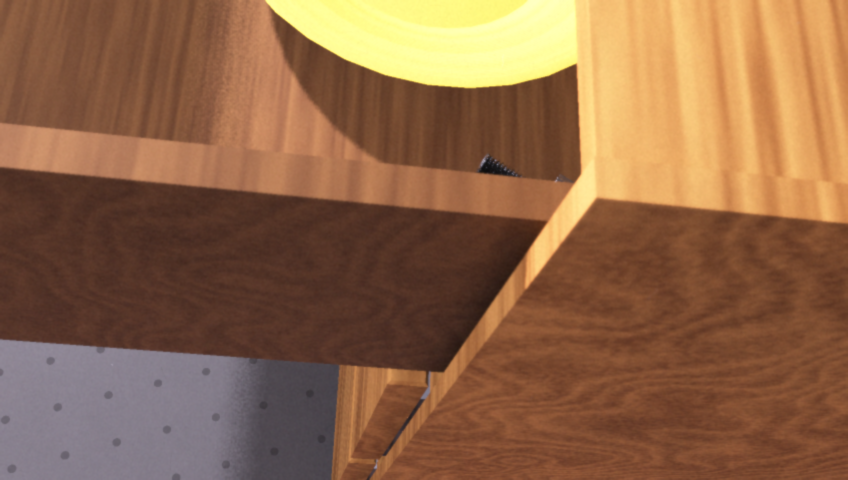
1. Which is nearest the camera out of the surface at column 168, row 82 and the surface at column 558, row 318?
The surface at column 558, row 318.
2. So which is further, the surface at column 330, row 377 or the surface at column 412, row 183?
The surface at column 330, row 377.
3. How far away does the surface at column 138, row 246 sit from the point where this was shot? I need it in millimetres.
175 millimetres.
